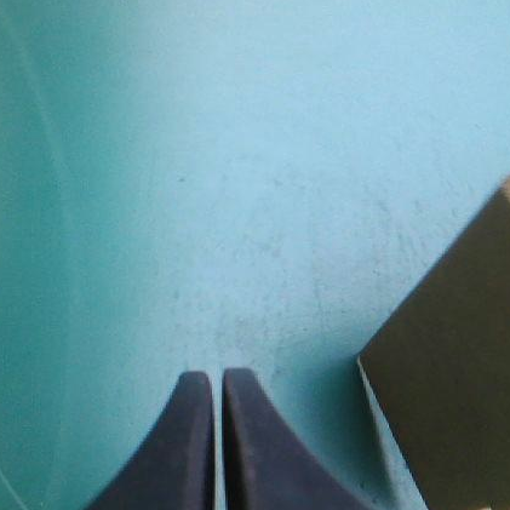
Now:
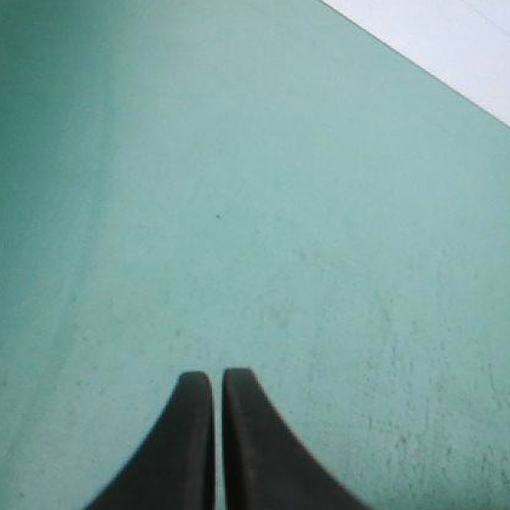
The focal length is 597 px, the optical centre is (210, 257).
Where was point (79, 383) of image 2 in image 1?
[99, 368]
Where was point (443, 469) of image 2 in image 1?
hidden
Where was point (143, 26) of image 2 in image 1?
[63, 32]
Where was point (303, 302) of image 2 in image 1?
[290, 225]
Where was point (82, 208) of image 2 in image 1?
[57, 220]
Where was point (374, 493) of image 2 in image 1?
hidden
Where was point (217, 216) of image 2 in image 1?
[183, 178]
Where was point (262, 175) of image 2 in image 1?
[217, 122]
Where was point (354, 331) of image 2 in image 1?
[351, 233]
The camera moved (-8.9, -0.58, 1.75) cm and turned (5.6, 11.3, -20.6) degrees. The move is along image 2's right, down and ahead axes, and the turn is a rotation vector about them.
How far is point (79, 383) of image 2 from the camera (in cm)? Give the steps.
Match in image 1: (99, 368)
Lens distortion: small
With the camera's turn undone = (99, 368) rotated by (-5.6, -11.3, 20.6) degrees = (-77, 365)
Shift in x = -77 - 79 = -156 px
Pixels from centre = -77 - 210 = -287 px
Depth = (focal length · move right - pixels from centre · move ahead) / shift = (597 · (-8.9) - (-287) · 1.75) / (-156) = (-5313.3 - (-502.25)) / (-156) = -4811.05 / (-156) = 30.8 cm
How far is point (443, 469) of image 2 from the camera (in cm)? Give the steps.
Match in image 1: hidden, so can't triangulate
Depth ≈ 39.8 cm
